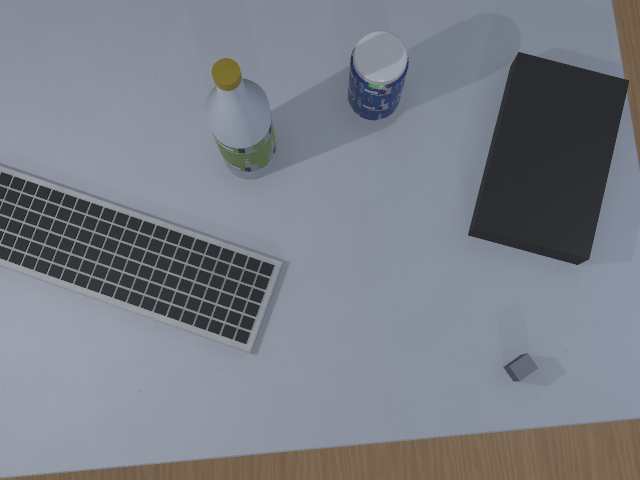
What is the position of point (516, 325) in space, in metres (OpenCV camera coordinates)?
(0.263, 0.114, 1.130)

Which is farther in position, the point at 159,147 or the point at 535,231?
the point at 159,147

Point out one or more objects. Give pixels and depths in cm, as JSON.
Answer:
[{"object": "block", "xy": [520, 367], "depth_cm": 108.4}, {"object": "jar", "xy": [377, 74], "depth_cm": 104.0}]

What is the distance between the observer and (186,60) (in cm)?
120.1

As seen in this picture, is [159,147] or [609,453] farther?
[609,453]

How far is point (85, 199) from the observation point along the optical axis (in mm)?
1150

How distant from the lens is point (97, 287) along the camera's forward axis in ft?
3.692

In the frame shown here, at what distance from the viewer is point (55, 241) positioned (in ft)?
3.730

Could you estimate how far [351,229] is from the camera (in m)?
1.155

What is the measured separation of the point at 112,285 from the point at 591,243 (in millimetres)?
632

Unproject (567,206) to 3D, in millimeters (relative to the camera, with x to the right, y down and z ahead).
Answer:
(324, -44, 1106)

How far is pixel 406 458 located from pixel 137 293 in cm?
84.1

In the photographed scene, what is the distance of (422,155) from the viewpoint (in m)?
1.173

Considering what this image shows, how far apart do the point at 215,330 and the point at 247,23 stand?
1.448ft

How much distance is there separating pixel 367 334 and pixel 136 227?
0.343m

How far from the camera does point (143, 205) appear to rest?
116.3 centimetres

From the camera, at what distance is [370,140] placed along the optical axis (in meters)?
1.178

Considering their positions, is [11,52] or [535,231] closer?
[535,231]
